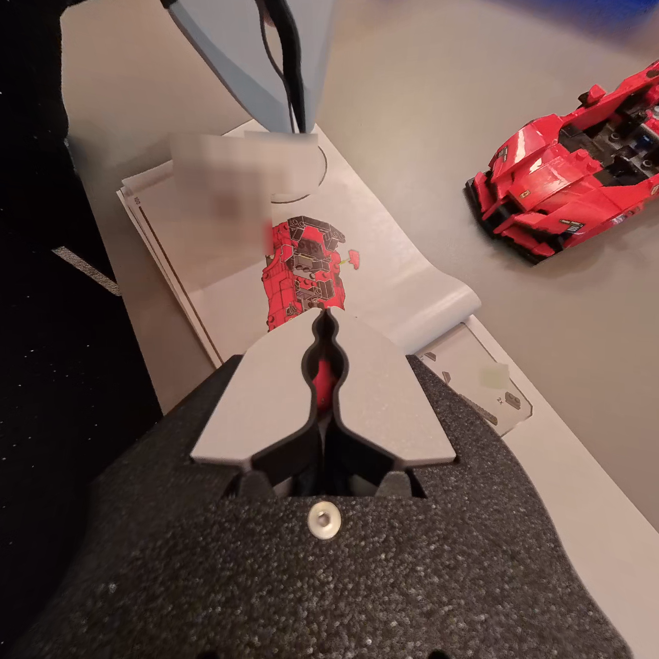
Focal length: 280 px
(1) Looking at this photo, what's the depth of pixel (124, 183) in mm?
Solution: 180 mm
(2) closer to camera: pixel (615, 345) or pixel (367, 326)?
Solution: pixel (367, 326)
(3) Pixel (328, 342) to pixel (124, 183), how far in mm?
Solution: 176 mm
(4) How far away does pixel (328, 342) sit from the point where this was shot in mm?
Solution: 125 mm
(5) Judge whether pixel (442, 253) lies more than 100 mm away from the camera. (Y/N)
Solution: Y
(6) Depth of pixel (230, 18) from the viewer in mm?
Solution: 91 mm
